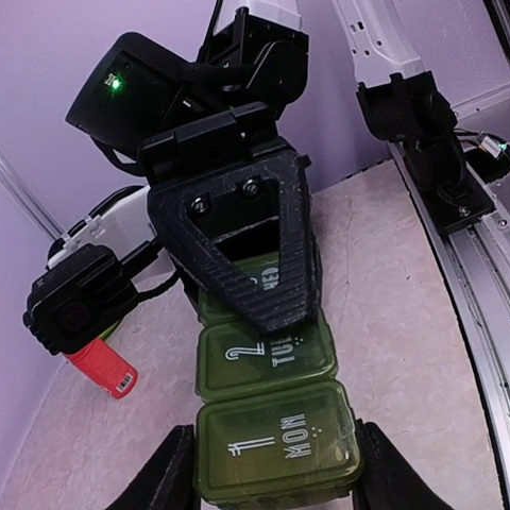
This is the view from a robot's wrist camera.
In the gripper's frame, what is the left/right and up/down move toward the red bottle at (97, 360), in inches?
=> The gripper should go 8.8 inches to the left and 9.0 inches down.
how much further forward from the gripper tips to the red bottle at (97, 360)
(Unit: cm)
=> The red bottle at (97, 360): 27.4 centimetres.
